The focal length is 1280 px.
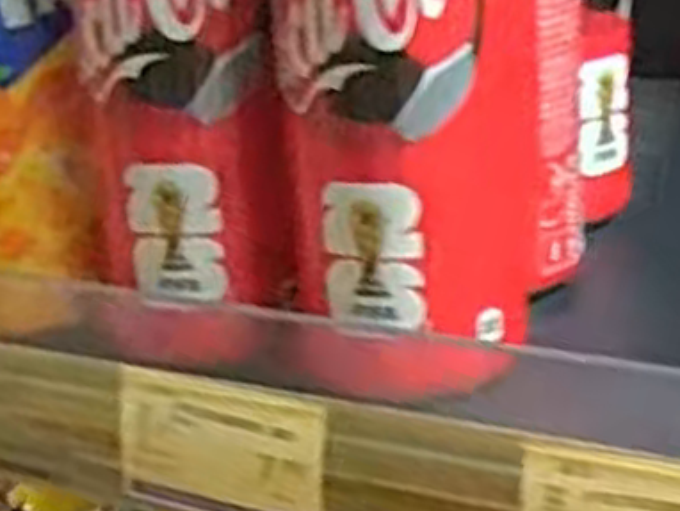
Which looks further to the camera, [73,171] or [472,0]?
[73,171]

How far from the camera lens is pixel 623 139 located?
45.8cm

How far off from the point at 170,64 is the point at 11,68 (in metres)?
0.060

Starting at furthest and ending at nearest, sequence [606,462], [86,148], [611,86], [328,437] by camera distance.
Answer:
1. [611,86]
2. [86,148]
3. [328,437]
4. [606,462]

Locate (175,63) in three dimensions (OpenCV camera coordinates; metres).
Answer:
(-0.044, -0.052, 0.347)

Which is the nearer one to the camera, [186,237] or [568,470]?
[568,470]

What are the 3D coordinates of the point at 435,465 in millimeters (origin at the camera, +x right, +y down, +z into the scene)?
(26, 57, 350)

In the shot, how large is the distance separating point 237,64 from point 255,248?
0.053 m

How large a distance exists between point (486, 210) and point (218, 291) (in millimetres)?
82

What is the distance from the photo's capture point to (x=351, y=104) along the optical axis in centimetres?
32.1

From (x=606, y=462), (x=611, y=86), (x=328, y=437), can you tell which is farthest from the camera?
(x=611, y=86)

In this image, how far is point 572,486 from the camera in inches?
12.28

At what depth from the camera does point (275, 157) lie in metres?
0.352

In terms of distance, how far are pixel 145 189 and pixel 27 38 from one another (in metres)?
0.060

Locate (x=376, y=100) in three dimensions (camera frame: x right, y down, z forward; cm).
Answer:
(0.9, -3.9, 31.8)

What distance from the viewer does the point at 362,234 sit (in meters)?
0.333

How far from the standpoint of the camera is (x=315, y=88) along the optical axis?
0.324 meters

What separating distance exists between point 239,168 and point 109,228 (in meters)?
0.047

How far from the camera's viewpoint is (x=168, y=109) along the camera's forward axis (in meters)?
0.353

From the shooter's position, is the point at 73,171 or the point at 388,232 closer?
the point at 388,232

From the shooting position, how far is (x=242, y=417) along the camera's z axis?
35.4cm

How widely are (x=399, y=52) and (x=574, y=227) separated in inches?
4.72

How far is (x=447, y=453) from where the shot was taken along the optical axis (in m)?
0.347
